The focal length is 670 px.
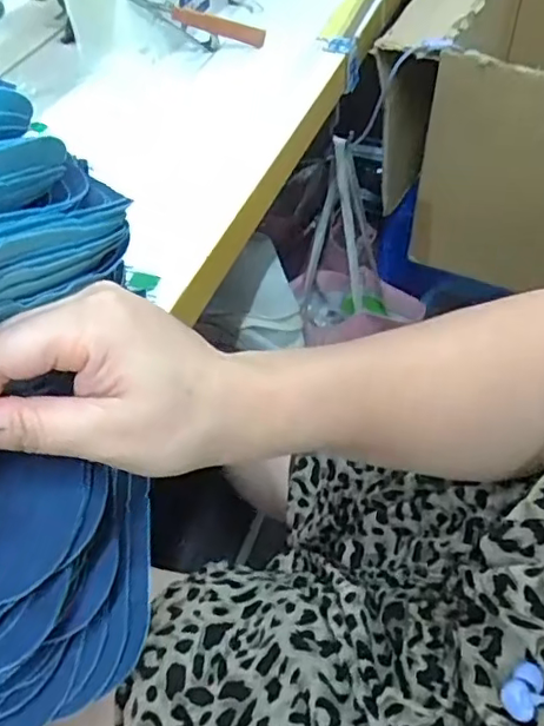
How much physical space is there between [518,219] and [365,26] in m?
0.278

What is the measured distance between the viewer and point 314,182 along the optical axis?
2.610ft

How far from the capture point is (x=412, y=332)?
1.100 feet

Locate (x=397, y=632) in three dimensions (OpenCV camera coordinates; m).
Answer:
(0.067, 0.144, 0.379)

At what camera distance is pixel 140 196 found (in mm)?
778

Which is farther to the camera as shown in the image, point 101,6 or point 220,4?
point 220,4

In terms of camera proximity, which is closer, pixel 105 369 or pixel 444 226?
pixel 105 369

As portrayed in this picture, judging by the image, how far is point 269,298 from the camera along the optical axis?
690mm

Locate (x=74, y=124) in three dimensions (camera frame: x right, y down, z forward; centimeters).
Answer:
(-21.0, -25.4, 68.0)

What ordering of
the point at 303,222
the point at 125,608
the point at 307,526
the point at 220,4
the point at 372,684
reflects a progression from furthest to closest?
1. the point at 303,222
2. the point at 220,4
3. the point at 307,526
4. the point at 372,684
5. the point at 125,608

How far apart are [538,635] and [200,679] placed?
22.5cm

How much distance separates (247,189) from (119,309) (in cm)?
60.1

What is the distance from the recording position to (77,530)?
0.821 ft

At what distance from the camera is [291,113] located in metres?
0.714

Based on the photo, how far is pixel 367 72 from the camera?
678 millimetres

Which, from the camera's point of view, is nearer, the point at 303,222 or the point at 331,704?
the point at 331,704

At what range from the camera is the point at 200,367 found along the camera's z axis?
245 mm

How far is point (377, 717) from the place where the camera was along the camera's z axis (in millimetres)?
355

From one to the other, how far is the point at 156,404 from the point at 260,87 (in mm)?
560

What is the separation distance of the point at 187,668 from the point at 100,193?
0.301m

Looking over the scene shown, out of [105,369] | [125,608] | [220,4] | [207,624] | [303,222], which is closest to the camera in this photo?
[105,369]

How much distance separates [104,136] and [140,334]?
1.803ft

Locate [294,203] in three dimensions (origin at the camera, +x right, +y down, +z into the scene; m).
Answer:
(0.029, -0.200, 0.816)
